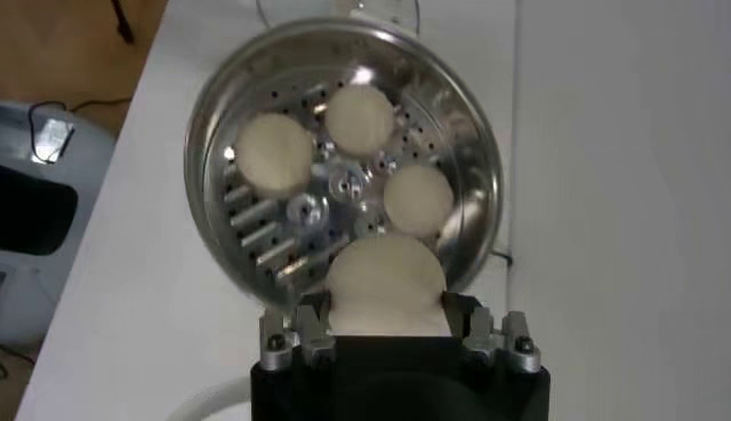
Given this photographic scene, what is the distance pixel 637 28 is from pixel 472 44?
0.278 metres

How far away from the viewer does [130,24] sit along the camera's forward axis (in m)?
1.260

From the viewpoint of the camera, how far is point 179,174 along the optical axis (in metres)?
0.502

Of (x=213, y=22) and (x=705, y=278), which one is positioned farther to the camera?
(x=213, y=22)

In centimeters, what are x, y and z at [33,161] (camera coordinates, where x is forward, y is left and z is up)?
(90.4, 81.9, 12.2)

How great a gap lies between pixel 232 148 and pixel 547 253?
441 millimetres

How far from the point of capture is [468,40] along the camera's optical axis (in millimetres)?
686

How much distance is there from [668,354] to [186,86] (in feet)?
2.153

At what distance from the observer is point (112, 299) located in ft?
1.469

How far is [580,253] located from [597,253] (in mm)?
25

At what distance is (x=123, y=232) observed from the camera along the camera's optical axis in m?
0.468

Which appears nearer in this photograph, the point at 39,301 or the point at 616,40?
the point at 616,40

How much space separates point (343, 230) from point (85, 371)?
1.115ft

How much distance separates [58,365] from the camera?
41.9 cm

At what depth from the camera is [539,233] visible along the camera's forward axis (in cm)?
55.7

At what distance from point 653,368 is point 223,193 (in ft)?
1.491

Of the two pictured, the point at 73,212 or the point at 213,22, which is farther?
the point at 73,212

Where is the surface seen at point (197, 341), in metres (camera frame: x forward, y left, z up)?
(0.461, 0.214, -0.160)

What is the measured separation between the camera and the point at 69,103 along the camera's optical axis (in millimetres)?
1151

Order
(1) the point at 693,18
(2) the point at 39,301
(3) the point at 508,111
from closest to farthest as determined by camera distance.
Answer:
(1) the point at 693,18 < (3) the point at 508,111 < (2) the point at 39,301

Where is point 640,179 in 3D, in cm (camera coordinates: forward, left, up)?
(42.2, -30.8, 3.8)

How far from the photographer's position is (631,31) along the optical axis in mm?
475

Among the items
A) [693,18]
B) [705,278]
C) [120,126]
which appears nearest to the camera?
[705,278]
